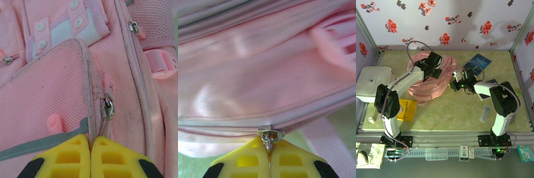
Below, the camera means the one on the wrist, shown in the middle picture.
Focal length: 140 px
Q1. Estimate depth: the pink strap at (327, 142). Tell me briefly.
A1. Measured from the camera, the pink strap at (327, 142) is 136mm away.

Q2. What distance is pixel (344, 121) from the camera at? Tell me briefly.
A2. Pixel (344, 121) is at a depth of 138mm.

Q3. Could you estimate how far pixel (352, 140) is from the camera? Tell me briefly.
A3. Pixel (352, 140) has a depth from the camera of 130mm.

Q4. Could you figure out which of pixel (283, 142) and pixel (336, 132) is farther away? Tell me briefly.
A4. Out of pixel (283, 142) and pixel (336, 132), the one further from the camera is pixel (336, 132).

